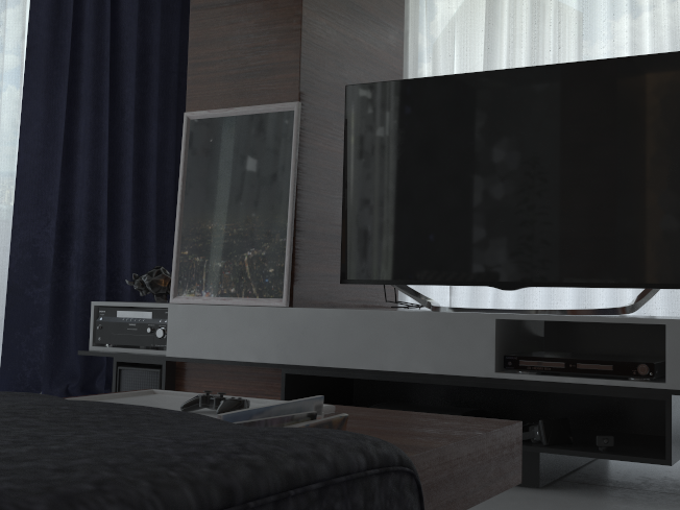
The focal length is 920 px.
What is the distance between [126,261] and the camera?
15.6 feet

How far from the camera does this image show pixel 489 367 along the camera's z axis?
270 centimetres

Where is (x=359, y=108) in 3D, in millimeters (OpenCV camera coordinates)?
(68, -512, 3213)

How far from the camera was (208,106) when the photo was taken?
132 inches

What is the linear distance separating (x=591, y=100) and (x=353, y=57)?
1037mm

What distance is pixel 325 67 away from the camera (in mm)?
3314

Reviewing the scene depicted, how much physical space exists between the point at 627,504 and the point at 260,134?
1.69 metres

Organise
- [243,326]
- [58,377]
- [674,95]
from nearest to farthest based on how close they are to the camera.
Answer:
[674,95] → [243,326] → [58,377]

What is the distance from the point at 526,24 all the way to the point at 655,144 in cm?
187

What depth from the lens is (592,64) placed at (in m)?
2.80

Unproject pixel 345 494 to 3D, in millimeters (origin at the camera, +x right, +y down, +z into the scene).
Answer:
(1, 53, 206)

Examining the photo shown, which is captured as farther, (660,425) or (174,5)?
(174,5)

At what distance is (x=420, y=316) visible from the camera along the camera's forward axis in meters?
2.82

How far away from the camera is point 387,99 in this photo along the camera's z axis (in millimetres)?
3158

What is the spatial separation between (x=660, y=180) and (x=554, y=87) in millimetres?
449

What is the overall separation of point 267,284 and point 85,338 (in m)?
1.80

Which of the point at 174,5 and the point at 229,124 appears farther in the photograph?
the point at 174,5

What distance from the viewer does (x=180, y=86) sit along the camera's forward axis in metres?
5.22

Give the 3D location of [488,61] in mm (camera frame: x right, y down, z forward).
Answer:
(712, -930, 4369)

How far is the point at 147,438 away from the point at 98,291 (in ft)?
14.9

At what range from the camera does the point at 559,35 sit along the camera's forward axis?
4.25m

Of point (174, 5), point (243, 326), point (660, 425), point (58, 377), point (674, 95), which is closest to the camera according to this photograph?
point (674, 95)
